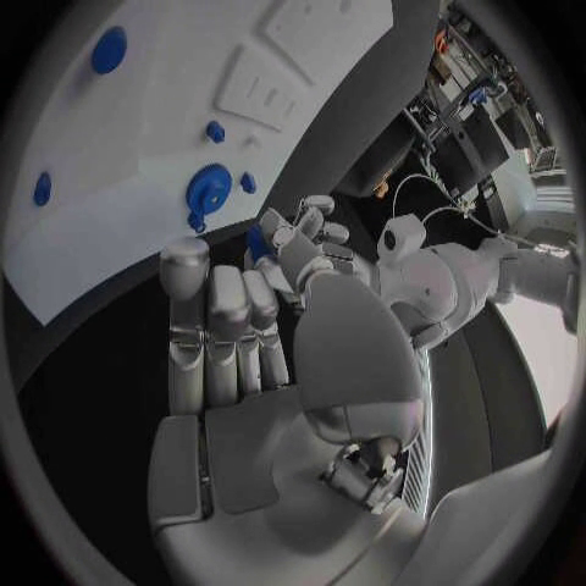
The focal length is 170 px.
Quick check: how far is the blue gear at (210, 191) from pixel (382, 184) (millimetres)? 1913 mm or so.
Camera distance of the blue gear at (210, 191) (millimetres)? The depth is 158 mm.
how far away is pixel (271, 119) from the camera in this shot
Measure in millimetres. Looks like 149 mm.
Tell me how far it is between pixel (340, 145) and pixel (143, 267). Measure in millimetres. Around 448 mm.
what is distance between pixel (271, 119) and pixel (361, 136)
Measure in millimetres. roughly 357 mm
